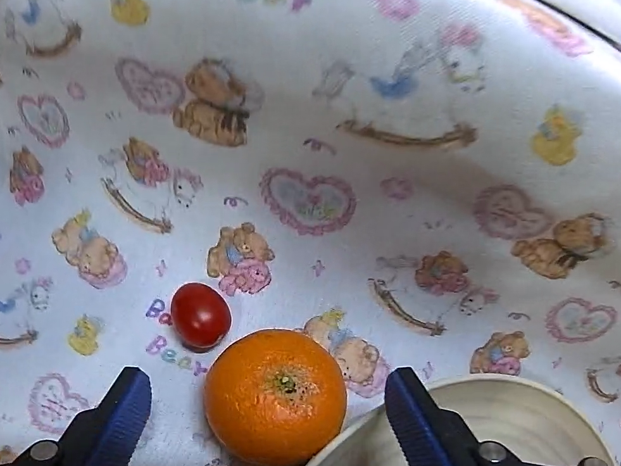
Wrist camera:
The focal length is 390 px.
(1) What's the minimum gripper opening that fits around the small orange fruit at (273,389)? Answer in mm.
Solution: It measures about 47 mm.
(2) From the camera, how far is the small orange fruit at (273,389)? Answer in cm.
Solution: 11.7 cm from the camera.
